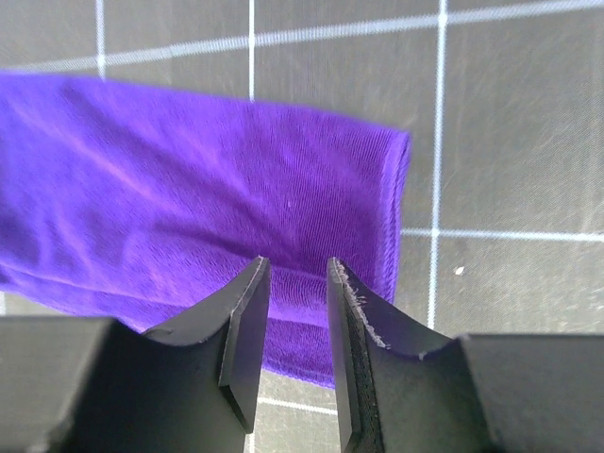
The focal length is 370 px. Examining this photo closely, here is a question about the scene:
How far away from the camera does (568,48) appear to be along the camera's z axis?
17.1 cm

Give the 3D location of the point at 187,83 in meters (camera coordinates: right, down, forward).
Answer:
(-0.072, -0.088, 0.228)

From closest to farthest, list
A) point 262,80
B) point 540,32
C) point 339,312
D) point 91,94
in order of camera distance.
point 339,312, point 540,32, point 262,80, point 91,94

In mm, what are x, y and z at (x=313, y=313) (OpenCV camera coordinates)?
(6, 47, 200)

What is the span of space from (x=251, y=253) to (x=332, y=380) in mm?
84

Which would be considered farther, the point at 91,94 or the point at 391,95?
the point at 91,94

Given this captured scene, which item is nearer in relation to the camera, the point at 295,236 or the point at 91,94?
the point at 295,236

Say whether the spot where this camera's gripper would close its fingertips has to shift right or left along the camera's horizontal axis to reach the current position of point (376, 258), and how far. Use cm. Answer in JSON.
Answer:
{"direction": "right", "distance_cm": 4.1}

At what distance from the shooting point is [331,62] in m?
0.203

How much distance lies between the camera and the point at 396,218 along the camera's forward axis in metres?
0.189

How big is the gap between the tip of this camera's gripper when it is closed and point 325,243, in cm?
5.4

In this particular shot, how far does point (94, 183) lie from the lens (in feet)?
0.799

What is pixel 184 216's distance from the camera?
0.733 feet

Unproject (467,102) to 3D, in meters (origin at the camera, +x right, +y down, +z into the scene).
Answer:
(0.083, -0.062, 0.185)

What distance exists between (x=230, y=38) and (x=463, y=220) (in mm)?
168

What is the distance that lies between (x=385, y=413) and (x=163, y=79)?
23.5 centimetres

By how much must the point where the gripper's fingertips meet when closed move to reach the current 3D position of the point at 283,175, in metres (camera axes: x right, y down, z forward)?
(-0.008, -0.046, 0.056)

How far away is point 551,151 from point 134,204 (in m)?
0.236

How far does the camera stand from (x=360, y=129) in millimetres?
193

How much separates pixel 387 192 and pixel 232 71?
0.117 meters

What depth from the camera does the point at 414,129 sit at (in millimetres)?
193

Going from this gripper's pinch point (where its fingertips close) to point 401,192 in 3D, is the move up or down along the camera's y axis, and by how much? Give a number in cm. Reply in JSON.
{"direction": "up", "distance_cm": 3.5}

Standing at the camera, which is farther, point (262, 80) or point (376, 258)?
point (262, 80)

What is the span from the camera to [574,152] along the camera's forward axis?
0.174 meters

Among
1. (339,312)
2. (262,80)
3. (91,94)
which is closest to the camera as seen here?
(339,312)

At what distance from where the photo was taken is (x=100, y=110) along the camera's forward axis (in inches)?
9.33

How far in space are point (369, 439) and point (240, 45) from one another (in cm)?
21.3
